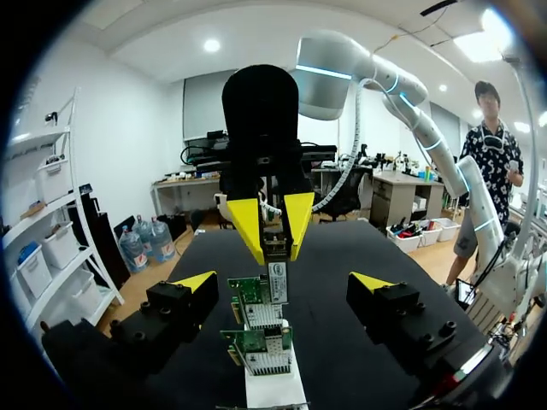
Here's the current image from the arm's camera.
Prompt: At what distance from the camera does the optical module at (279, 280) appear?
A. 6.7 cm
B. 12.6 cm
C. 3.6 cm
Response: B.

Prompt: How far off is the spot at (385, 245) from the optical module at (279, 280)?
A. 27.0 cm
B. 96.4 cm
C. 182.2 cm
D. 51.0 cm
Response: D.

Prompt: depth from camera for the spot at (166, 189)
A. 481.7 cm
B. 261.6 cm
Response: B.

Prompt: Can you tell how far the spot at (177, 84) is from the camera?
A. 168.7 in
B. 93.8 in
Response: B.

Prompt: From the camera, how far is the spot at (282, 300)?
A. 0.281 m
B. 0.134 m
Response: B.

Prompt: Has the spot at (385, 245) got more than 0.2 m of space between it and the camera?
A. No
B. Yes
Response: B.

